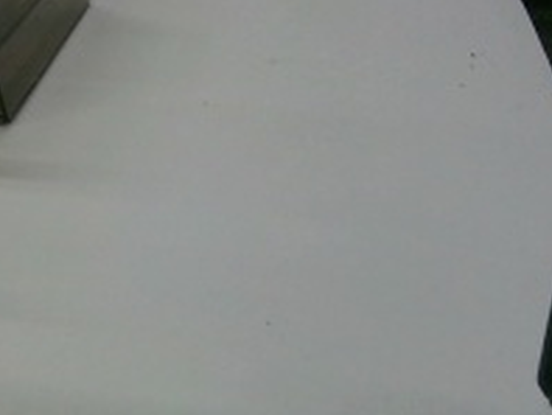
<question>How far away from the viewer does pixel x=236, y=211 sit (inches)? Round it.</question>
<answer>9 in</answer>
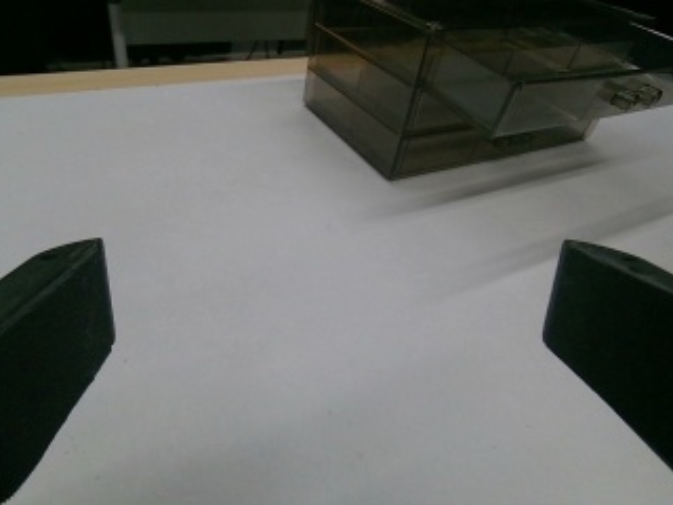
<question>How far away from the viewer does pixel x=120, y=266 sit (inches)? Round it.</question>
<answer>9 in</answer>
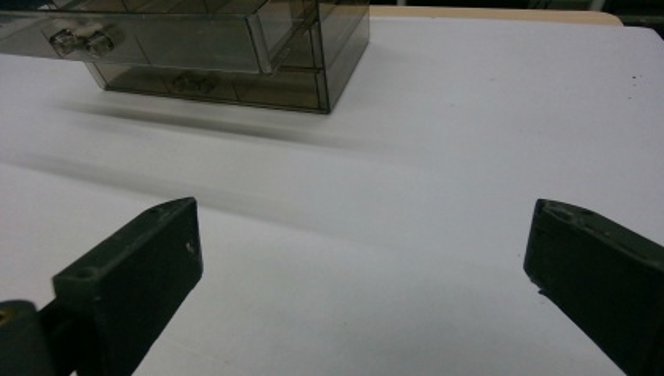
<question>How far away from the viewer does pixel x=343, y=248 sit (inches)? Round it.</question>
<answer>7 in</answer>
